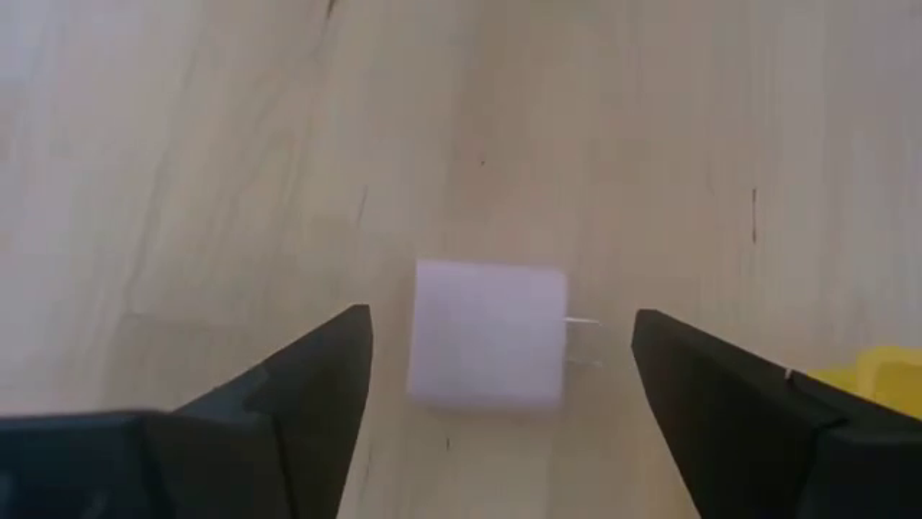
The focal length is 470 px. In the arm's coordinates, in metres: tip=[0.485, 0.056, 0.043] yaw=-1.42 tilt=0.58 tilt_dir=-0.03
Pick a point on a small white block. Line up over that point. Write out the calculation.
Small white block: pixel (487, 346)
Going straight down, the gripper lands at: (488, 341)
Offset right in the picture ≈ 0.000 m
Offset up in the picture ≈ -0.002 m
Picture right, in the arm's axes = (cos(yaw), sin(yaw)) = (cos(-1.42), sin(-1.42)) = (0.150, -0.989)
Picture up, in the arm's axes = (-sin(yaw), cos(yaw)) = (0.989, 0.150)
Move = offset right * picture right + offset up * picture up = 0.000 * (0.150, -0.989) + (-0.002) * (0.989, 0.150) = (-0.002, 0.000) m
Target = tip + move = (0.485, 0.056) + (-0.002, 0.000) = (0.483, 0.056) m
Distance to move = sqrt((-0.002)^2 + 0.000^2) = 0.002 m
Lined up before the move (within 0.02 m)? 0.002 < 0.02, so yes
